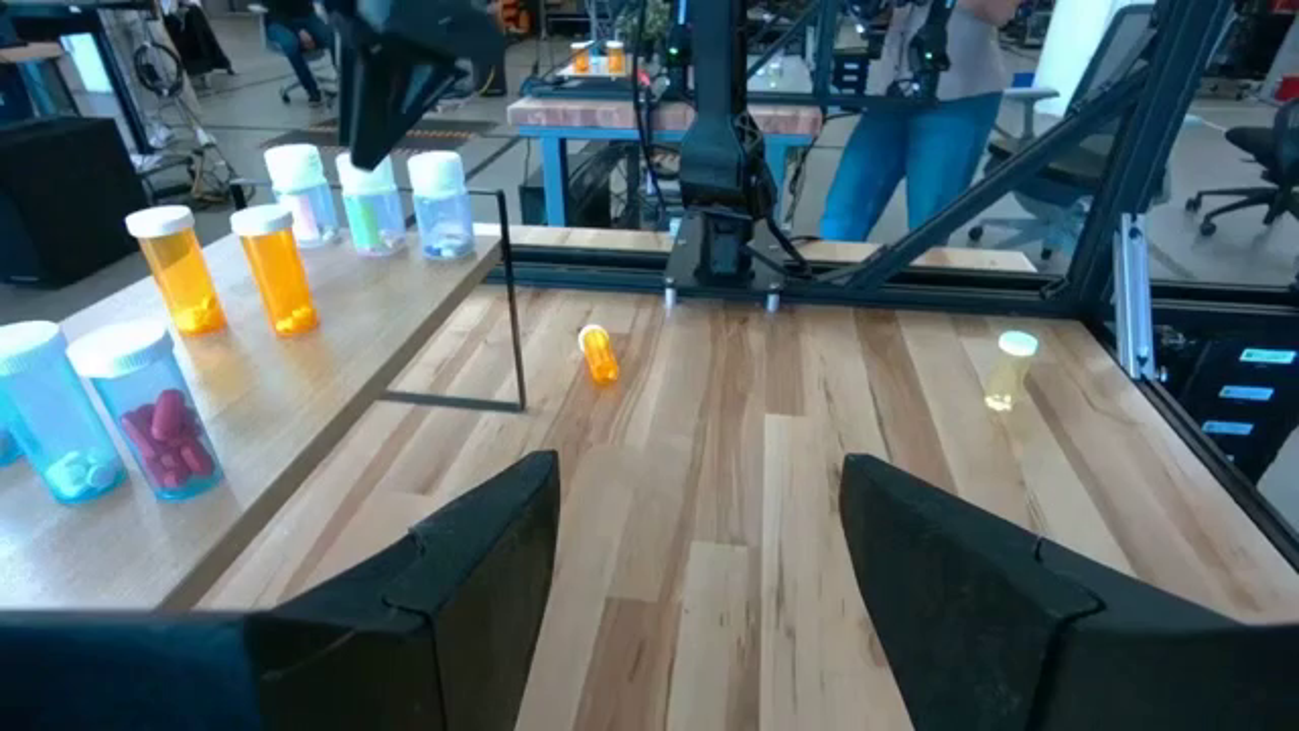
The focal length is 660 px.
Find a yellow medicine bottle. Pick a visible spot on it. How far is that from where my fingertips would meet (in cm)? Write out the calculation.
Where the fingertips would meet: at (714, 486), depth ≈ 11.0 cm
Yellow medicine bottle: at (264, 222), depth ≈ 31.6 cm
Forward = object depth - fingertip depth = 31.6 - 11.0 = 20.6 cm
Right of the fingertips ≈ -19.8 cm
Down from the fingertips ≈ -9.1 cm
Distance = √(forward² + right² + down²) = √(20.6² + (-19.8)² + (-9.1)²) = 30.0 cm
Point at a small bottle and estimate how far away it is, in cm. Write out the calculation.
Position in the image: (159, 224)
Edge pixels: (153, 208), (213, 330)
Span in the image = √((213 - 153)² + (330 - 208)²) = 136 px
True span ≈ 6.5 cm
Depth = focal length × true span / span in the image = 660 × 6.5 / 136 = 31.5 cm
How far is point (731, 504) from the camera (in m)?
0.45
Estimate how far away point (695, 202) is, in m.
0.68
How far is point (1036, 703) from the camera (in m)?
0.06
